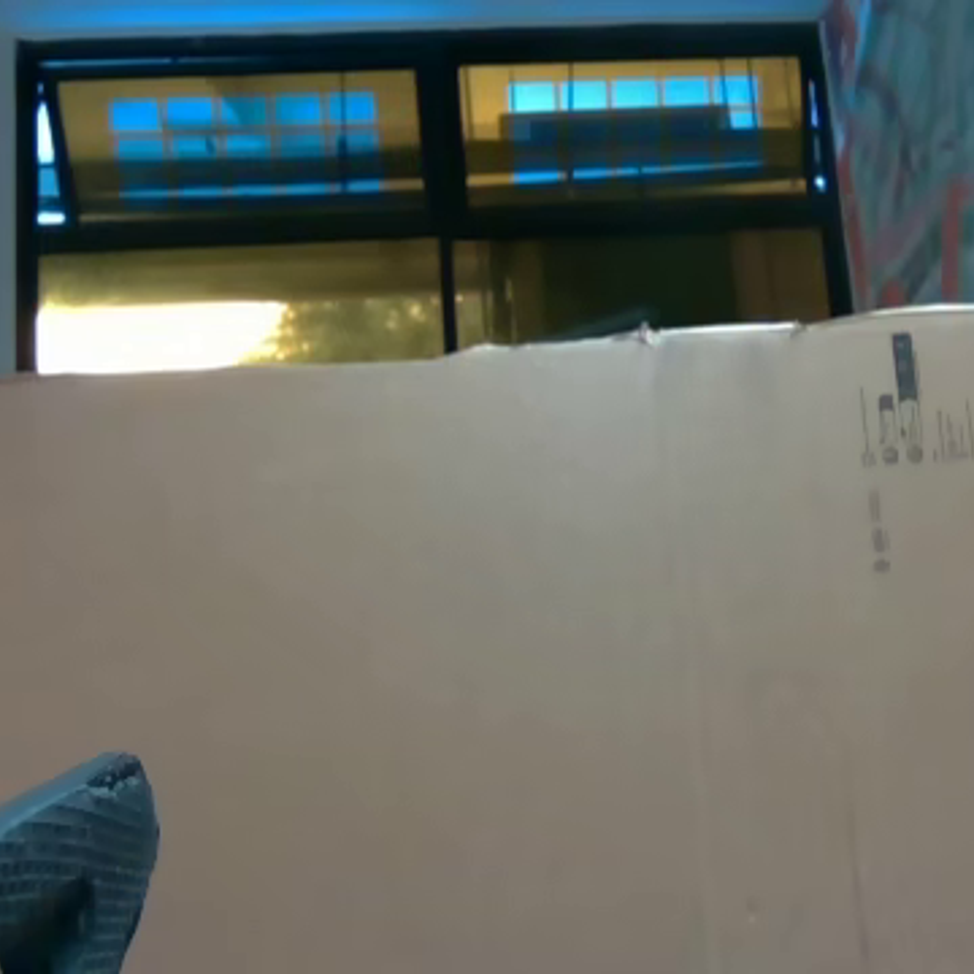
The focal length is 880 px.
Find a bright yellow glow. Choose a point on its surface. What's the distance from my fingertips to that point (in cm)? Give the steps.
Where the fingertips would meet: pixel (588, 799), depth ≈ 9.5 cm
Bright yellow glow: pixel (117, 336), depth ≈ 256.5 cm
Ahead = object depth - fingertip depth = 256.5 - 9.5 = 247.0 cm
Right of the fingertips ≈ -140.6 cm
Down from the fingertips ≈ -48.0 cm
Straight-line distance = √(ahead² + right² + down²) = √(247.0² + (-140.6)² + (-48.0)²) = 288.2 cm
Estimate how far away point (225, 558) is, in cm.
80.0
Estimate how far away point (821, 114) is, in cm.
272.4
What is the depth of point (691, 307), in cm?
270.6
